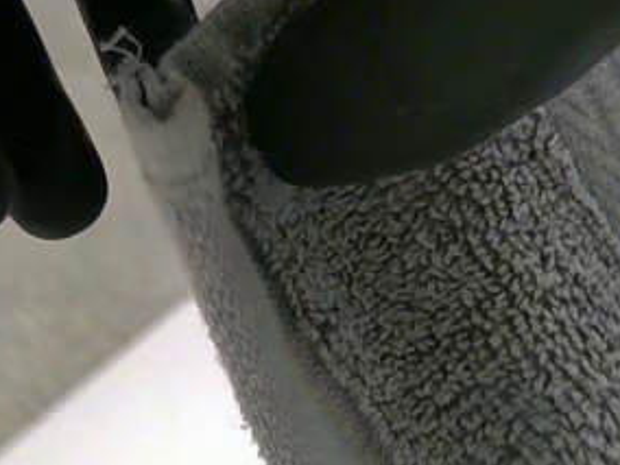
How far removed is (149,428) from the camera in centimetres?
54.7

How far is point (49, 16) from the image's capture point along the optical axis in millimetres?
624

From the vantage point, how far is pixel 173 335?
0.652 metres

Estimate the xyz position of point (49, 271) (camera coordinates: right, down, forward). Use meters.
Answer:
(-0.201, 0.030, 0.643)

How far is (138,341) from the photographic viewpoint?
26.47 inches

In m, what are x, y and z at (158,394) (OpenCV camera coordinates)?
(-0.105, 0.112, 0.583)

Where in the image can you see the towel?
[538,367]

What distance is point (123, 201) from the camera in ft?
2.187

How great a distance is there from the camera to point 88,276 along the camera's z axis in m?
0.658

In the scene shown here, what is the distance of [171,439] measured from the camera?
522 millimetres

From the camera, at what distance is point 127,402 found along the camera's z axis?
1.949ft
